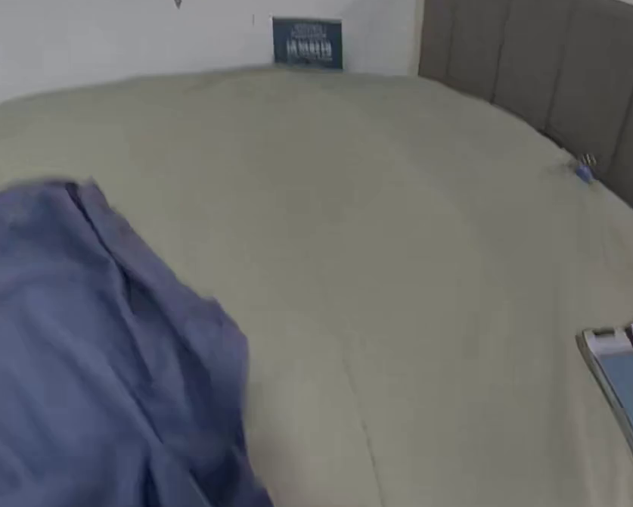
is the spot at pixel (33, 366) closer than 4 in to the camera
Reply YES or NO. NO
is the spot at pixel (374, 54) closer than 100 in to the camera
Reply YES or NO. YES
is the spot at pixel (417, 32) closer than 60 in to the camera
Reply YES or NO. YES
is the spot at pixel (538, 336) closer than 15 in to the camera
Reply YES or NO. YES
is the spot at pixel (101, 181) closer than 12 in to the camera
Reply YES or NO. NO
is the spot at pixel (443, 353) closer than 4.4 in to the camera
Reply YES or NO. NO
